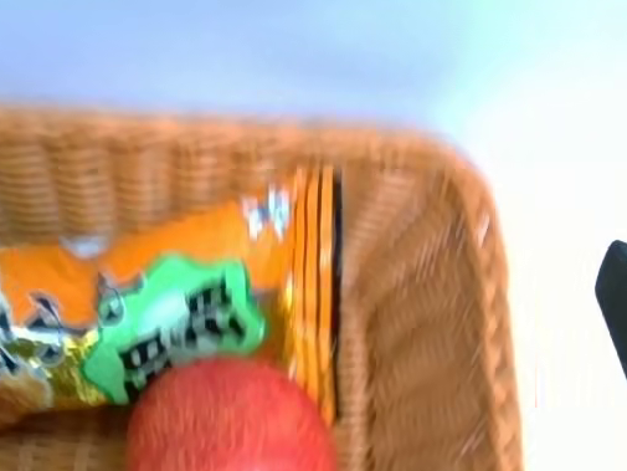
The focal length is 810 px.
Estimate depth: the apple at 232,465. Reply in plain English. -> Approximately 10.5 in.
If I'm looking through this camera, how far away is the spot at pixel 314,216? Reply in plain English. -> It's 12.6 in away.
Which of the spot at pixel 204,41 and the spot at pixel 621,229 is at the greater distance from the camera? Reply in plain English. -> The spot at pixel 621,229 is deeper.
